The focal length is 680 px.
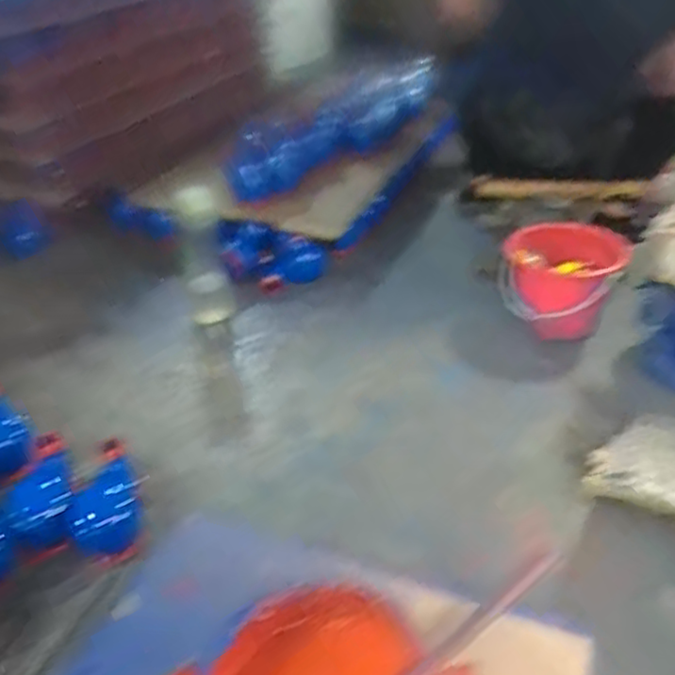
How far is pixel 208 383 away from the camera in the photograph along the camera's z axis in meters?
1.175

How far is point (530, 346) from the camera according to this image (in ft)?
4.027

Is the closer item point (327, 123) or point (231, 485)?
point (231, 485)

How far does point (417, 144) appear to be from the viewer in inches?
73.03

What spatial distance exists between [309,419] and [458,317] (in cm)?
34.6

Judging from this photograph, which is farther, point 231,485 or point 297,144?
point 297,144

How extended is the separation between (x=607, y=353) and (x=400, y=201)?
71.3cm

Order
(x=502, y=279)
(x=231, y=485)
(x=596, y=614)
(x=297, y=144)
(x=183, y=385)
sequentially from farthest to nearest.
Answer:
(x=297, y=144) > (x=502, y=279) > (x=183, y=385) > (x=231, y=485) > (x=596, y=614)

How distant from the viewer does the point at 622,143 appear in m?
1.416

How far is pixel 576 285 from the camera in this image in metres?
1.231

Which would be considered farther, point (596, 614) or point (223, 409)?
point (223, 409)

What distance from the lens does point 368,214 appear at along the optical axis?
5.559ft

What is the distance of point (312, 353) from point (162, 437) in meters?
0.313

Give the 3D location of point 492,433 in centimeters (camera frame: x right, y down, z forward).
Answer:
(23.7, 14.6, 103.8)

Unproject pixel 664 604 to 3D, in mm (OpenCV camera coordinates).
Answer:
(398, 326, 826)

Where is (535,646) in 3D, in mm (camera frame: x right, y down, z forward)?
(155, 243, 534)

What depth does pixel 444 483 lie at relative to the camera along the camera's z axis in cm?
100.0

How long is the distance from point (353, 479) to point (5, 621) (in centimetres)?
50.4

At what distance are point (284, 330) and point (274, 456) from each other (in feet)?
1.018

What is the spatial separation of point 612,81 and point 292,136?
2.527 ft

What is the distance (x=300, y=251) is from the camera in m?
1.493

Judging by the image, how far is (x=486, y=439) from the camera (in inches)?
40.59

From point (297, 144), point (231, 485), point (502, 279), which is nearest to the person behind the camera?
point (231, 485)
